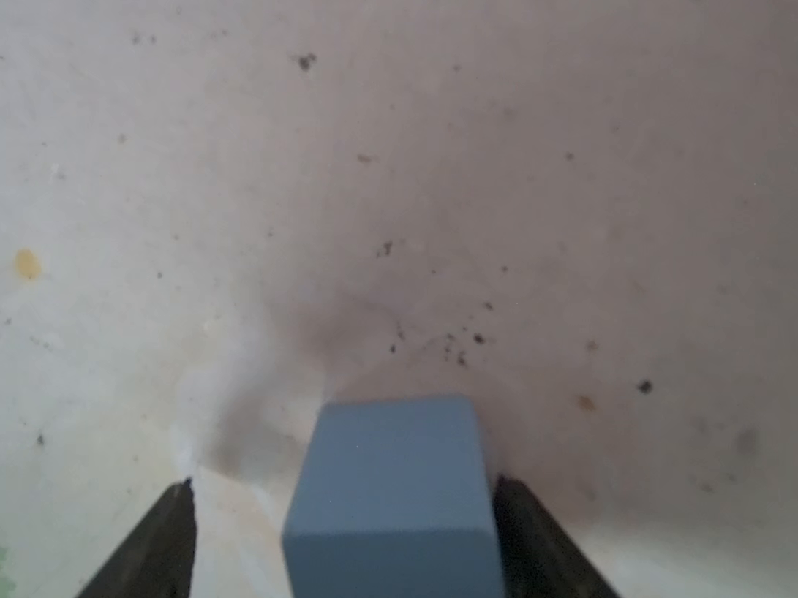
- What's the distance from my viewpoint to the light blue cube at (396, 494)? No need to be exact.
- 74 millimeters.
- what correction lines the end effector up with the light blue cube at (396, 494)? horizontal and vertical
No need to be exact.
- Right by 9 millimeters / up by 21 millimeters.
